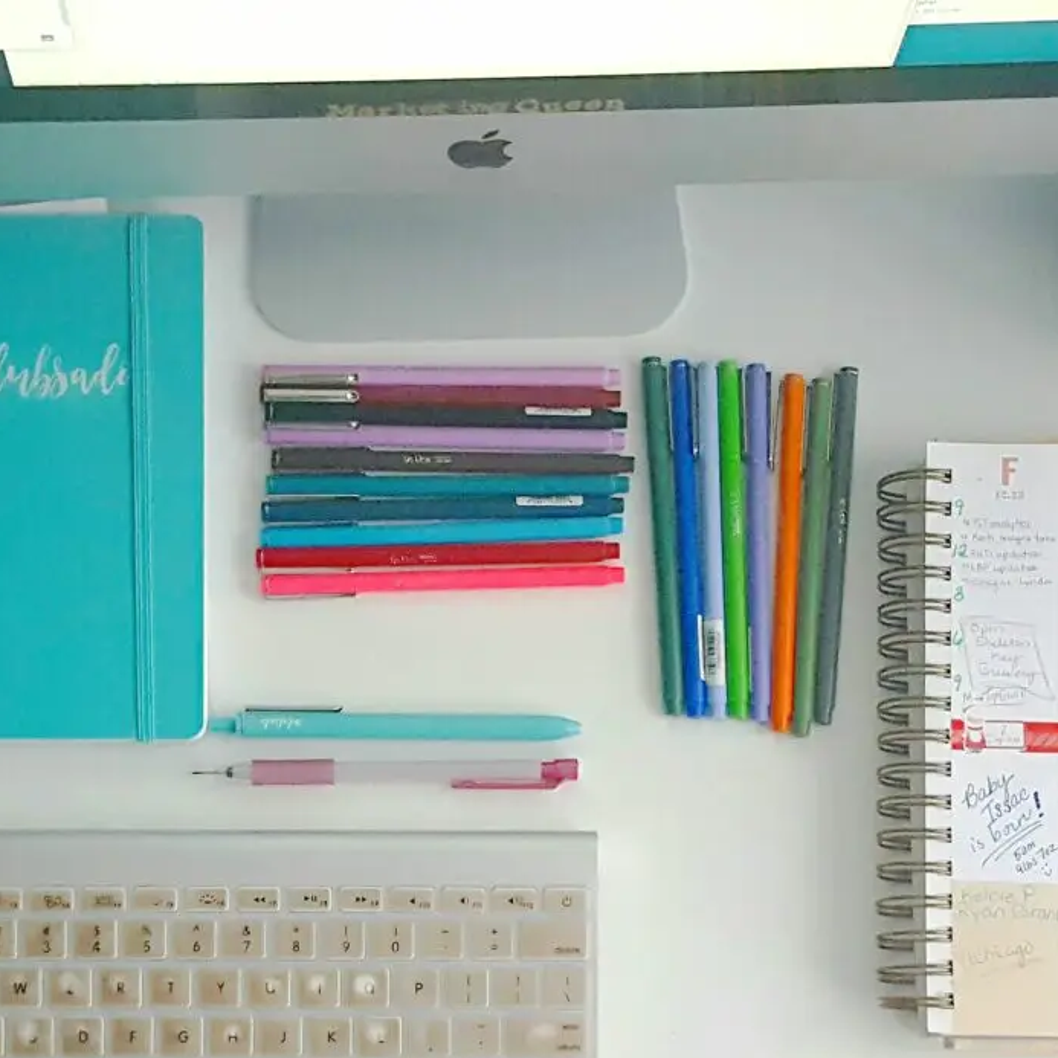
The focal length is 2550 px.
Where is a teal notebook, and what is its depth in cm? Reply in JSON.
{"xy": [43, 478], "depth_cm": 99.3}
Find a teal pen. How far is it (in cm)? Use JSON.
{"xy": [396, 725], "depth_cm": 99.5}
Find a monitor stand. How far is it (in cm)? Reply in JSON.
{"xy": [464, 264], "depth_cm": 100.6}
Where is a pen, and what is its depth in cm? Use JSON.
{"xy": [403, 773], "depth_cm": 99.8}
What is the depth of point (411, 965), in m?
0.986
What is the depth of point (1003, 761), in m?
0.983
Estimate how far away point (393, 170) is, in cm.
92.8
